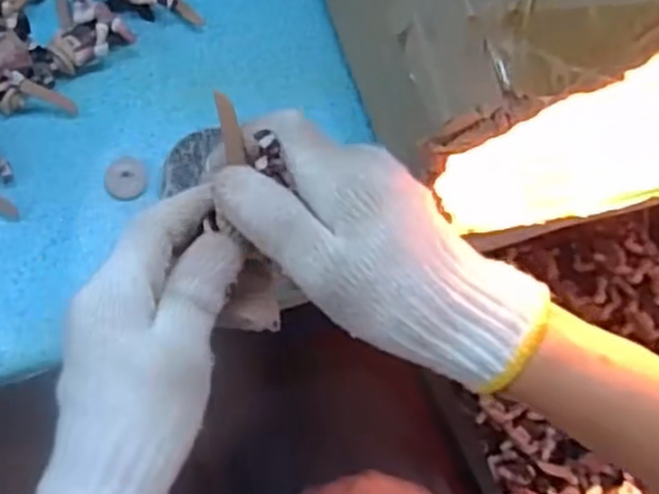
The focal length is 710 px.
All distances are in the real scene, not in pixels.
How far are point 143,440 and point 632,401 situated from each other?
0.195 m

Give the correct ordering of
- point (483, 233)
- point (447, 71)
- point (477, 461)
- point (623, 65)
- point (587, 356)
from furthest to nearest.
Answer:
point (477, 461), point (483, 233), point (447, 71), point (587, 356), point (623, 65)

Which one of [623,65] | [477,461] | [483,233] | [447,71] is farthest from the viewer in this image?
[477,461]

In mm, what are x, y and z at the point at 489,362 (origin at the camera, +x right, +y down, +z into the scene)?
(61, 45, 334)

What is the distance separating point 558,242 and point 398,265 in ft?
1.371

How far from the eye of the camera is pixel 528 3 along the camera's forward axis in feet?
1.077

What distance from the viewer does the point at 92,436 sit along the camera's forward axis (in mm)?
303

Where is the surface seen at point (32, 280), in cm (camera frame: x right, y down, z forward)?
(-19.3, 2.4, 43.9)

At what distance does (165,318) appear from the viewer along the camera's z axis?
0.328 m

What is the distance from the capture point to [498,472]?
724 mm

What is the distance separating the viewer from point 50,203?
452mm

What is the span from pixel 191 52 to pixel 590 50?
0.933ft

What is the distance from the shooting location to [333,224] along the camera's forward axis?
0.322 m

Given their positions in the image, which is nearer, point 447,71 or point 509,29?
point 509,29

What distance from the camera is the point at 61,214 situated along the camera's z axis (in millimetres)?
451

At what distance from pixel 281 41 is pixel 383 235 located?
0.828 feet

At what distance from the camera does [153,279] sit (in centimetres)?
32.9

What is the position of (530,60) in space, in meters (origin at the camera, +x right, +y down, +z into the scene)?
(0.084, -0.084, 0.335)

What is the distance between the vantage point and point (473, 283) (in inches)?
13.36

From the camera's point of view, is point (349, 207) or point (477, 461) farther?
point (477, 461)

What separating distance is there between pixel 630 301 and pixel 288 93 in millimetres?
373

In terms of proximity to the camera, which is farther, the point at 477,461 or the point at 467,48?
the point at 477,461

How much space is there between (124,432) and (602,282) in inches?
19.94
